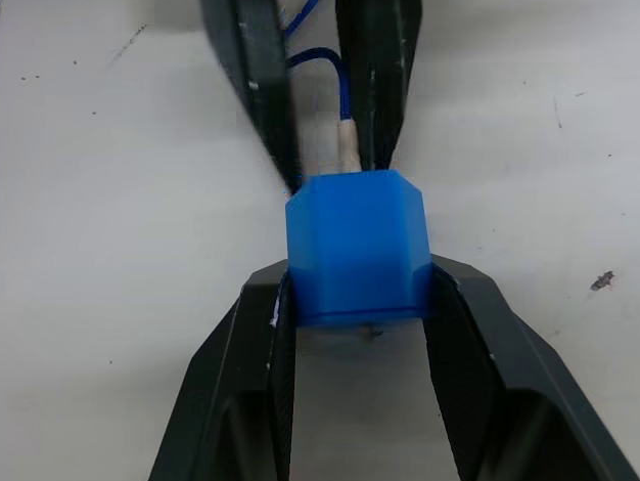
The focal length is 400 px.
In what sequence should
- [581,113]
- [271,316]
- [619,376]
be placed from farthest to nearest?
[581,113] > [619,376] > [271,316]

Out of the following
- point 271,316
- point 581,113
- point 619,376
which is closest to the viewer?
point 271,316

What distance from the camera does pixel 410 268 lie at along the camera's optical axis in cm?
7.7

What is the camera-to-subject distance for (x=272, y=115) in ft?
0.292

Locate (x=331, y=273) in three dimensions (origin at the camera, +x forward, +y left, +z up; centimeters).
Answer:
(7.7, -0.2, -0.6)

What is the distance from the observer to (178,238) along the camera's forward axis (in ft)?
0.336

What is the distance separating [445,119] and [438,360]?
0.068 m

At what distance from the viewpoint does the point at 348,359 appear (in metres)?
0.090

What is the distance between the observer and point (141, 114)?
4.50 inches

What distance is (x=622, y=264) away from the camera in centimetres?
10.1

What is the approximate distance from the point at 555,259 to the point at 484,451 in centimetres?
5.8

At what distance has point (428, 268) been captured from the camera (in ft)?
0.275

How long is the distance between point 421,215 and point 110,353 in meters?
0.080

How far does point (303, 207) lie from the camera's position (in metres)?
0.086

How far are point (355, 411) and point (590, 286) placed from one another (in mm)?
67

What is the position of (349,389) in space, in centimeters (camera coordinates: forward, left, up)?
(8.6, -0.6, -3.2)

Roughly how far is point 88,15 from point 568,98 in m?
0.154

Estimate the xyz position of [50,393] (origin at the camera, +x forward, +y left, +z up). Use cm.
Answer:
(9.2, 6.3, -3.6)

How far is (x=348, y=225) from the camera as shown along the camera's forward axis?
3.14 inches

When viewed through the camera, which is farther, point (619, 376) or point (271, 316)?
point (619, 376)

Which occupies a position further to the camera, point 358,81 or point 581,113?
point 581,113

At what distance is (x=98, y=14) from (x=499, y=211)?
0.140 metres
